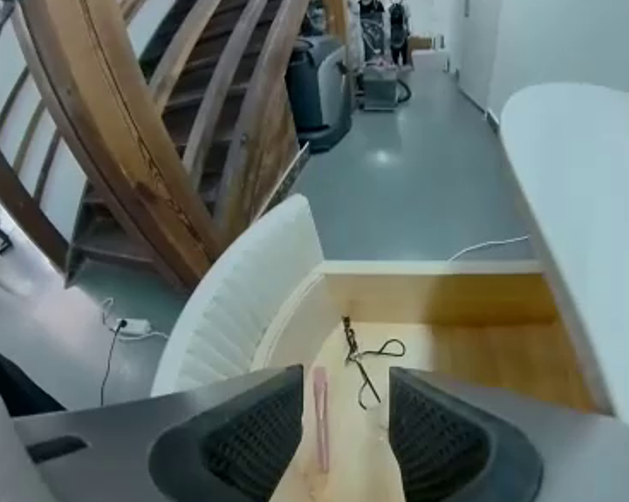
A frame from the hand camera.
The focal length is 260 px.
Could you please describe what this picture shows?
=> A gripper with two dark fingers is positioned above an open wooden drawer holding a slim pink item and a dark item with loops, with a wooden staircase and a grey-floored corridor beyond.
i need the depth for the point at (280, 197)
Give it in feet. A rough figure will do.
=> Roughly 4ft
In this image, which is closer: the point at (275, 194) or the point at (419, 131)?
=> The point at (275, 194)
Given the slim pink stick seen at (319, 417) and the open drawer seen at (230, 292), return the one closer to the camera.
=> The open drawer
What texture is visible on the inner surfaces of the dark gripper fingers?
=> A fine, grid-like texture.
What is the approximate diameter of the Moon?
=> The Moon is approximately 3,474 kilometres in diameter.
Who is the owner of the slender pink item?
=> The photo cannot tell.
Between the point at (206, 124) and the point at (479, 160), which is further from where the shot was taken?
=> The point at (479, 160)
